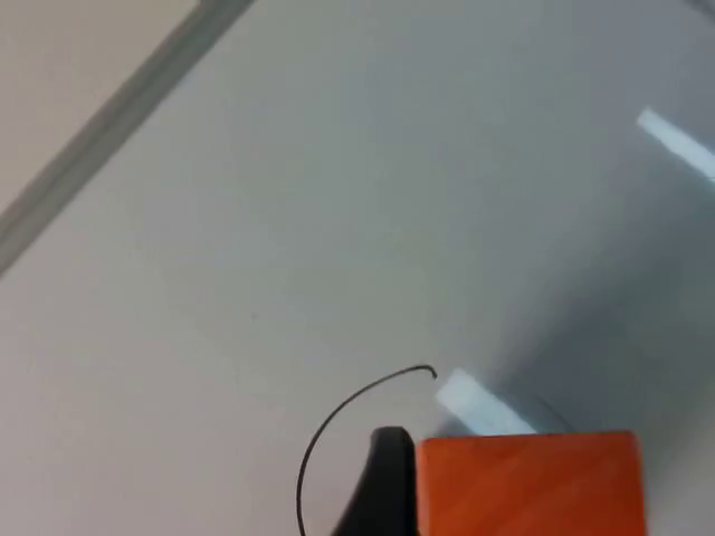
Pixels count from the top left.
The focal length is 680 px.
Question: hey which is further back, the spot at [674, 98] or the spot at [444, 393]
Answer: The spot at [674, 98] is more distant.

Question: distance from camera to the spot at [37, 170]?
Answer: Somewhere near 28.6 cm.

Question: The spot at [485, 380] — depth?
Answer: Close to 26.7 cm.

